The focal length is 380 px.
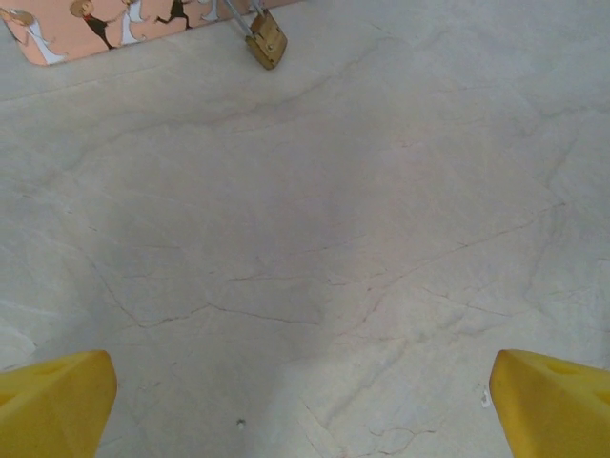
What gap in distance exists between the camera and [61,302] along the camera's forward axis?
18.5 cm

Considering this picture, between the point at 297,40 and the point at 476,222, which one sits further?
the point at 297,40

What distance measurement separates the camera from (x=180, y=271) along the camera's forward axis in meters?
0.20

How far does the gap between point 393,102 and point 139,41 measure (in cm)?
18.3

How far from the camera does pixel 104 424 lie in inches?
3.55

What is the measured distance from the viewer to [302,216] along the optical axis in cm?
22.9

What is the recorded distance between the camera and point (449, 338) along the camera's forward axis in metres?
0.22

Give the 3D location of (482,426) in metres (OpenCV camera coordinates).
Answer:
(0.101, 0.108, 0.204)

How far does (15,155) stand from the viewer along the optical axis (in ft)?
0.68

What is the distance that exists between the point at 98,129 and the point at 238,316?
14.0 centimetres

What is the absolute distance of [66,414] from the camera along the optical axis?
2.98 inches

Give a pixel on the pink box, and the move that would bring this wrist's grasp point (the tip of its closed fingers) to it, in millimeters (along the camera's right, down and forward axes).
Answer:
(95,25), offset (-124, -159, 132)

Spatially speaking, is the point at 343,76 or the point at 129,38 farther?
the point at 343,76

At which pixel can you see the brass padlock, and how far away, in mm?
[268,40], 252 mm

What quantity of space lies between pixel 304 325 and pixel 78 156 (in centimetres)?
16.1

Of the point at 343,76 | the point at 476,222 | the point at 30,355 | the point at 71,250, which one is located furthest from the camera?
the point at 343,76

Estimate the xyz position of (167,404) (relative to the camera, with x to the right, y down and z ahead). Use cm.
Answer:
(-6.3, 8.3, 17.8)

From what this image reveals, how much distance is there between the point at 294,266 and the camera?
216 mm

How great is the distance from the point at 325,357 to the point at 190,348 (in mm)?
71
